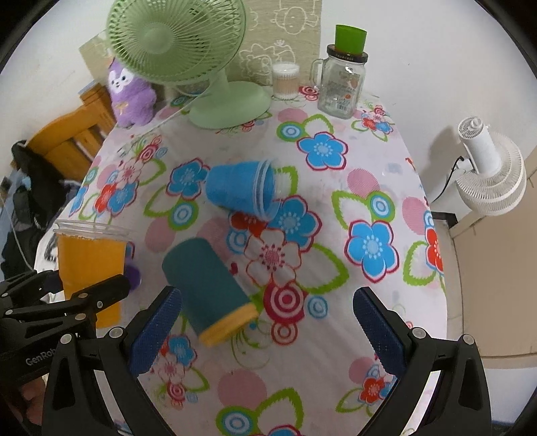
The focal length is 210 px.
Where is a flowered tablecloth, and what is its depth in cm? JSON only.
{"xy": [369, 208], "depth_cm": 26.5}
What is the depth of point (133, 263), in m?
0.255
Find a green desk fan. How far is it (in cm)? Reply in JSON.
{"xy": [201, 67], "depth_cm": 21.5}
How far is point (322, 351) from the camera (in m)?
0.198
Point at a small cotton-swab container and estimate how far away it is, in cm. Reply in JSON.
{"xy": [285, 82], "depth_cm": 34.1}
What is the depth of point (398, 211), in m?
0.261
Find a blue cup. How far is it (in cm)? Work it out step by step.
Position in the image: (240, 191)
Edges: (241, 162), (241, 212)
Size in the image = 212 − 162 = 50 px
True size ≈ 5.8 cm
Depth = focal length × true size / size in the image = 210 × 5.8 / 50 = 24.4 cm
